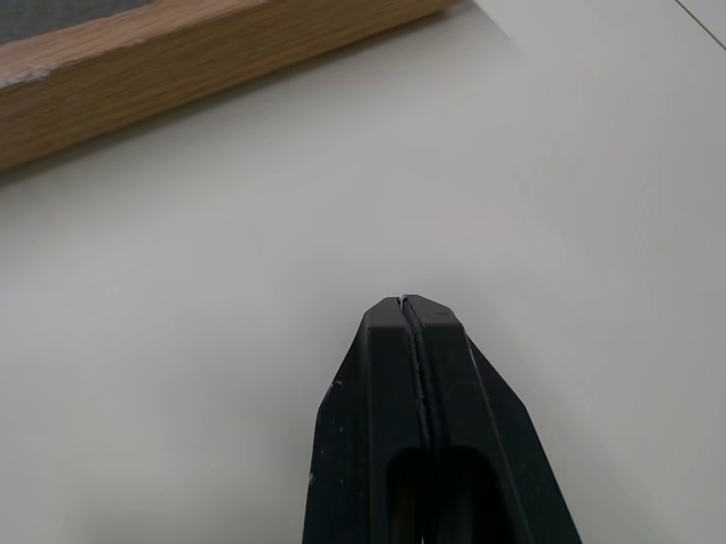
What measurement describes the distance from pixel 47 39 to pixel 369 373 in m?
0.102

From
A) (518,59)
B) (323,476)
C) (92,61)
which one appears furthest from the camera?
(518,59)

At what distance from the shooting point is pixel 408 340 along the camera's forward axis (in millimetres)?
71

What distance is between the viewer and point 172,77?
0.370 feet

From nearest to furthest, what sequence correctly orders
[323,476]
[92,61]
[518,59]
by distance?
[323,476], [92,61], [518,59]

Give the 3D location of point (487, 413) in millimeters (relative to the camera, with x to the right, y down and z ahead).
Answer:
(18, 19, 60)

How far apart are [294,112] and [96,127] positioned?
0.051 meters

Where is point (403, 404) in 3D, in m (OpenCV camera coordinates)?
(0.006, 0.018, 0.061)

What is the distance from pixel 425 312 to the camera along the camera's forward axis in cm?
7.8

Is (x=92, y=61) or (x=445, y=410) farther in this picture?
(x=92, y=61)

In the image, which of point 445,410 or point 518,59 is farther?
point 518,59

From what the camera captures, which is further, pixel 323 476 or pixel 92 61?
pixel 92 61

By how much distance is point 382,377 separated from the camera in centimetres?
6.4

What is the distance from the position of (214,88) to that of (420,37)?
0.070 meters

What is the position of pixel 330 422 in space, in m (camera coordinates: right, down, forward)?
(-0.004, 0.021, 0.063)

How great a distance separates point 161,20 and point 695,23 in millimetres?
203

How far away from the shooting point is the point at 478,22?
154 mm

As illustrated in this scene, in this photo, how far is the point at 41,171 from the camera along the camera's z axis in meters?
0.111

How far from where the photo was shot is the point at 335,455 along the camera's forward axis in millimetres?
59

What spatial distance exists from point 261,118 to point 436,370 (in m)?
0.093

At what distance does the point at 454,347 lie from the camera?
0.225 feet

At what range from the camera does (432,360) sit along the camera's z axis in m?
0.066
